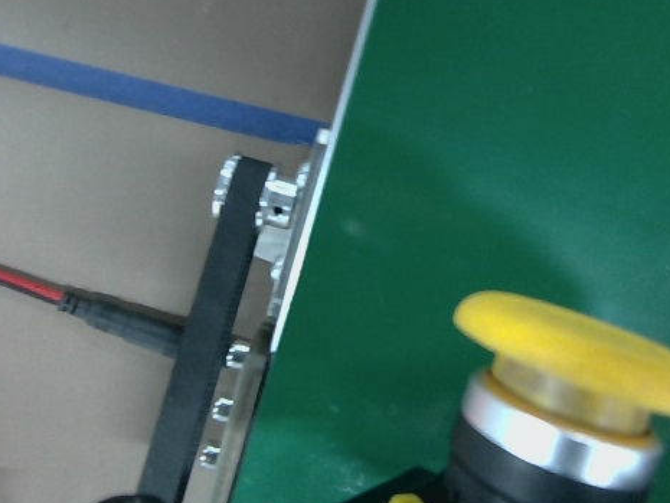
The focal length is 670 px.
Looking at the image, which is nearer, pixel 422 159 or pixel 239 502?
pixel 422 159

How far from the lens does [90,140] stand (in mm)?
228

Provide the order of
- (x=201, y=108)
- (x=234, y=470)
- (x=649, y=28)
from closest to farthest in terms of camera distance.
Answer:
(x=649, y=28)
(x=234, y=470)
(x=201, y=108)

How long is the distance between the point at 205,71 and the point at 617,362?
0.539ft

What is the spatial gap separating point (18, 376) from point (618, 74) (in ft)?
0.717

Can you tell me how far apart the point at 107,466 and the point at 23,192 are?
0.102 metres

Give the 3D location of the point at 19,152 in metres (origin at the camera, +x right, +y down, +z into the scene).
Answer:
(-0.105, -0.033, 0.230)

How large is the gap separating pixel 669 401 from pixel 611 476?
0.70 inches

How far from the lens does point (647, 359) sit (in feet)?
0.372

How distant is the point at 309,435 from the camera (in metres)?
0.170

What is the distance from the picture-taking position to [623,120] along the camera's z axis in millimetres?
148

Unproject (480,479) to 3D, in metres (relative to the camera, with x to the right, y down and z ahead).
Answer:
(0.024, 0.038, 0.112)

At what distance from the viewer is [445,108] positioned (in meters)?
0.150

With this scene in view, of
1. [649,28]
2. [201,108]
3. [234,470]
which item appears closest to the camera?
[649,28]

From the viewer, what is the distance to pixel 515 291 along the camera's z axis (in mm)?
156

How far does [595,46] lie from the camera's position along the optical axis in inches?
5.73

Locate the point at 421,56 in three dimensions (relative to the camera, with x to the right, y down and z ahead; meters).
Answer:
(0.020, -0.044, 0.149)

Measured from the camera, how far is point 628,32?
145mm

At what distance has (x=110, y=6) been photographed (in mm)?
220

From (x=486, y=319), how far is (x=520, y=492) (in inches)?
1.22

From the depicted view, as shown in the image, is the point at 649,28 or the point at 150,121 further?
the point at 150,121

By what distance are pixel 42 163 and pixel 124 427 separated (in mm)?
97

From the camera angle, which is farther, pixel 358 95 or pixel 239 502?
pixel 239 502
